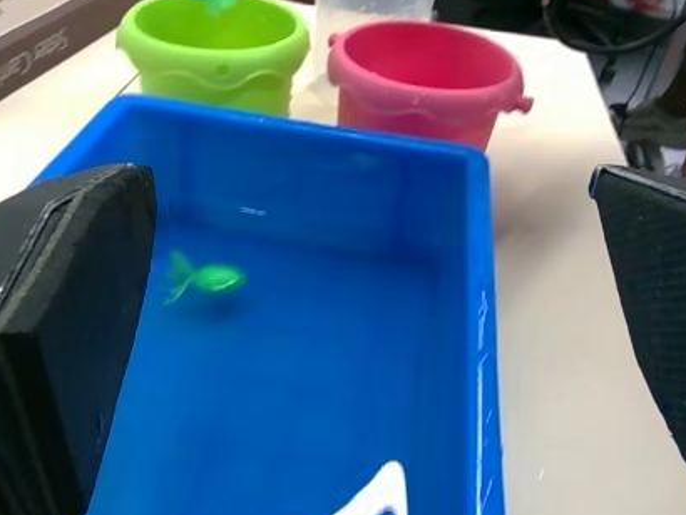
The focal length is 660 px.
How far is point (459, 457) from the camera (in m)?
0.189
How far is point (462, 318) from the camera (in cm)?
22.9
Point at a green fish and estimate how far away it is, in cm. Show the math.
Pixel: (216, 278)
Opposite edges: (170, 277), (242, 285)
Apparent size = √((242 - 170)² + (285 - 277)²) = 72 px
True size ≈ 3.6 cm
Depth = focal length × true size / apparent size = 660 × 3.6 / 72 = 33.0 cm
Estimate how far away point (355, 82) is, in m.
0.354
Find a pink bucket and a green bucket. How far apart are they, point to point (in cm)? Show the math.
Pink bucket: at (460, 94), depth ≈ 33.7 cm
Green bucket: at (238, 56), depth ≈ 35.4 cm
Difference across the image ≈ 11.9 cm
Depth difference = 35.4 - 33.7 = 1.7 cm
Distance = √(difference across the image² + depth difference²) = √(11.9² + 1.7²) = 12.0 cm
